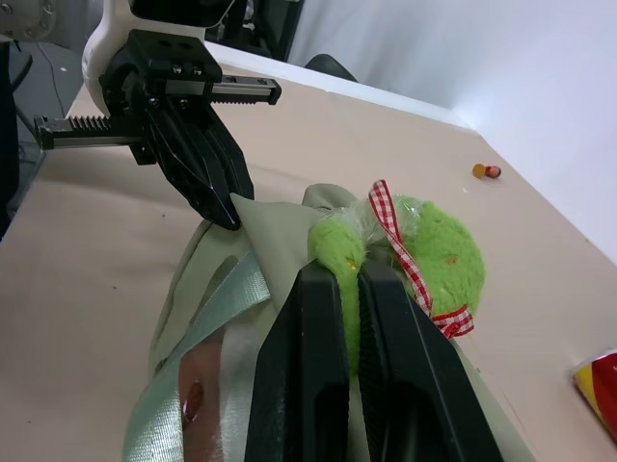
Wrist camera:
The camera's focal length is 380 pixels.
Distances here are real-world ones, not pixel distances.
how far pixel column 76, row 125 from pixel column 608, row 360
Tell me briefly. ~42.1 centimeters
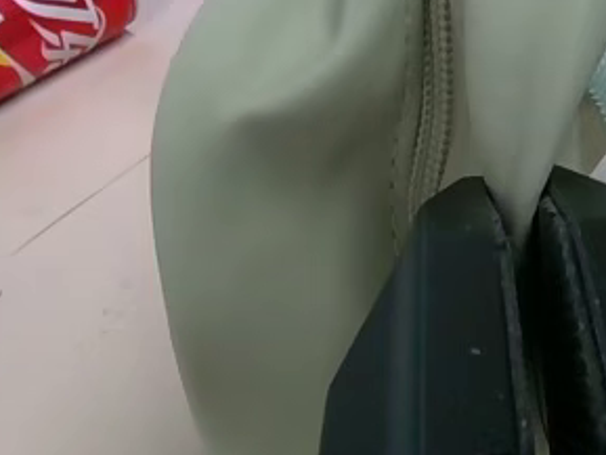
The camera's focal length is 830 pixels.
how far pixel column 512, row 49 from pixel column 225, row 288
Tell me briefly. ~5.1 centimeters
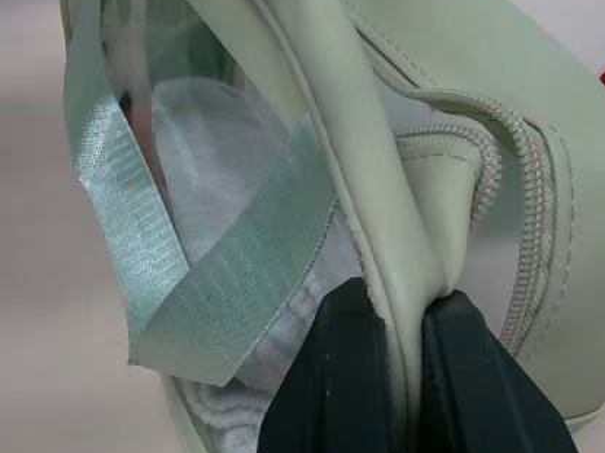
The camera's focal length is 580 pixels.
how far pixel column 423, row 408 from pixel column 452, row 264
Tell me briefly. ~2.1 centimeters
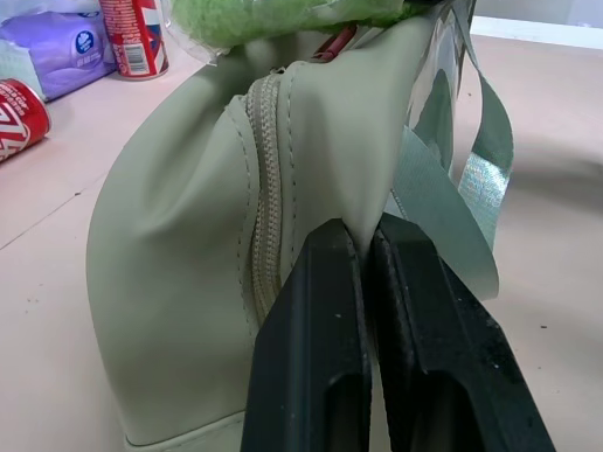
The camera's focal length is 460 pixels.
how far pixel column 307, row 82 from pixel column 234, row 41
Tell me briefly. ~3.0 centimeters
